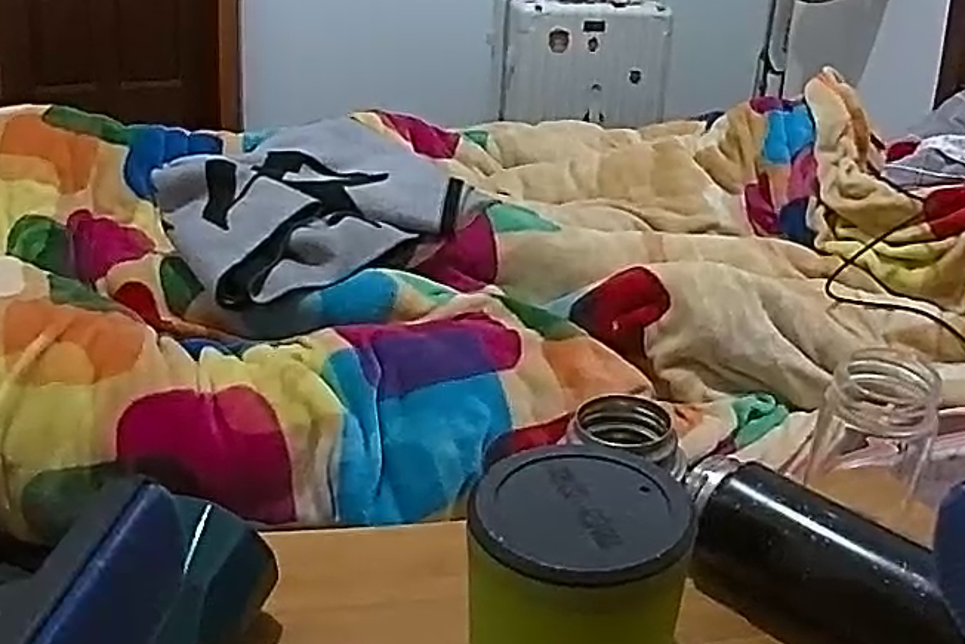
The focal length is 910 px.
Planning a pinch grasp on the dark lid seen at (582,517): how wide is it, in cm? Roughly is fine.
Around 6 cm.
